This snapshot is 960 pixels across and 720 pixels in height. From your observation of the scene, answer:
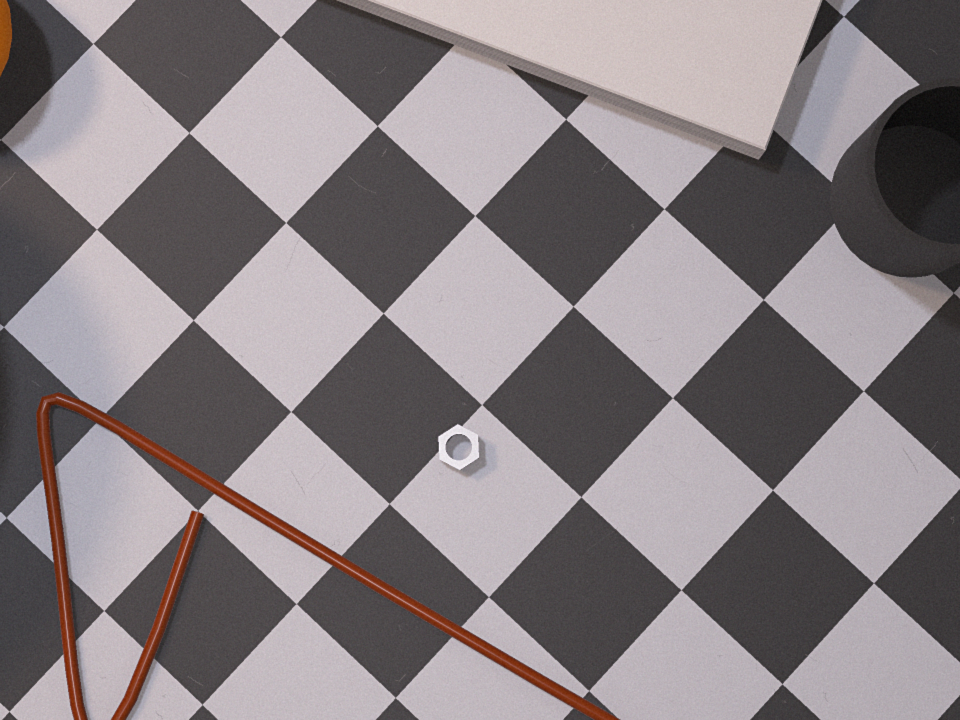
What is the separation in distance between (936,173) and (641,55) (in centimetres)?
13.2

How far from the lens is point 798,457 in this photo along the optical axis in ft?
2.512

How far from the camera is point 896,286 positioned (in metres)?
0.771

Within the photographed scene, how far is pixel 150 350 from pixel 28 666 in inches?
5.42

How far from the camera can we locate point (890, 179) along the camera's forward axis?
771 mm

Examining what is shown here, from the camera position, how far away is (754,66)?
75.7 cm

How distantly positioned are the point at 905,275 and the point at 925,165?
47 mm

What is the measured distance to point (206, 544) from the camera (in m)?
0.764

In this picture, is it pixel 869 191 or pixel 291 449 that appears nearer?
pixel 869 191

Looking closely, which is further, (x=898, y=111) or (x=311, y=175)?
(x=311, y=175)

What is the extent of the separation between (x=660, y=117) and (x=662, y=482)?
0.150 metres

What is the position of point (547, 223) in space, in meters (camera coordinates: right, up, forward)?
(0.028, 0.057, 0.774)

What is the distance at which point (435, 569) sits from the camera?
762 millimetres

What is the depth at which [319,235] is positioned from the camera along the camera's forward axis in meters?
0.774

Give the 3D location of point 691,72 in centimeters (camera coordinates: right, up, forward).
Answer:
(8.6, 11.7, 75.7)

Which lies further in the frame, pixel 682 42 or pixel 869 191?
pixel 682 42

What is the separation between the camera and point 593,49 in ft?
2.487
